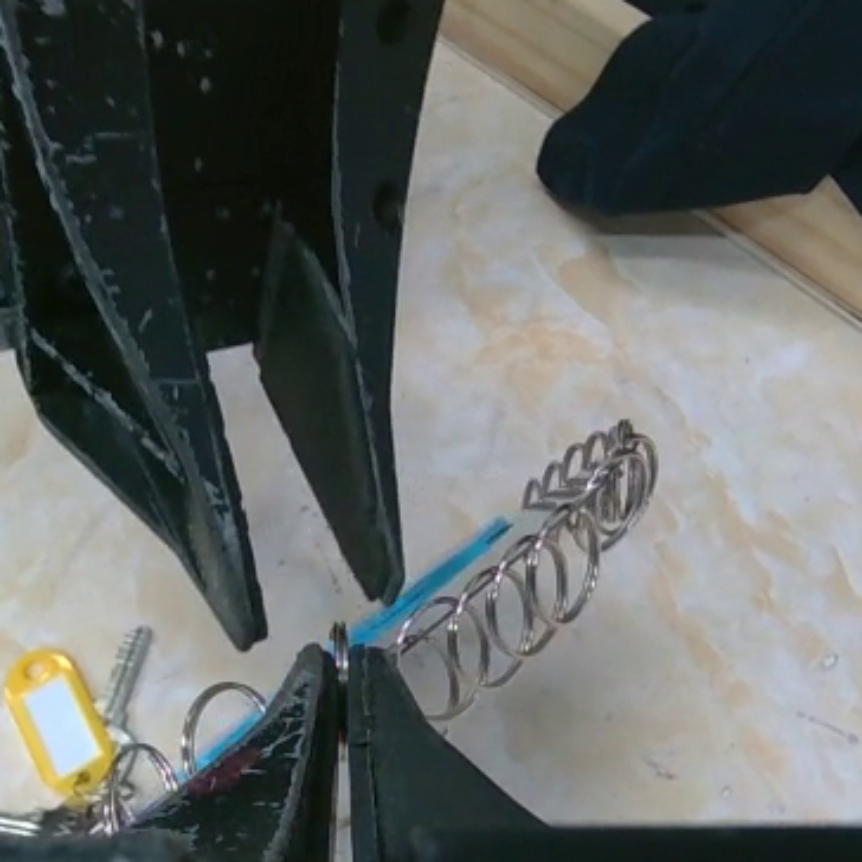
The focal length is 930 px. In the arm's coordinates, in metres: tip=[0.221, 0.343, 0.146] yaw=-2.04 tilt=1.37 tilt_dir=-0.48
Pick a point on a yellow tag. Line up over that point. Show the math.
Yellow tag: at (50, 716)
Going straight down, the gripper lands at: (335, 832)
Error right in the image ≈ -0.086 m
Error up in the image ≈ 0.033 m
Image right, in the arm's axes = (cos(yaw), sin(yaw)) = (cos(-2.04), sin(-2.04)) = (-0.452, -0.892)
Image up, in the arm's axes = (-sin(yaw), cos(yaw)) = (0.892, -0.452)
Move = error right * image right + error up * image up = -0.086 * (-0.452, -0.892) + 0.033 * (0.892, -0.452) = (0.068, 0.062) m
New position = tip + move = (0.221, 0.343) + (0.068, 0.062) = (0.289, 0.405) m
Distance to move = sqrt(0.068^2 + 0.062^2) = 0.092 m
Lined up already (within 0.02 m)? 0.092 >= 0.02, so no
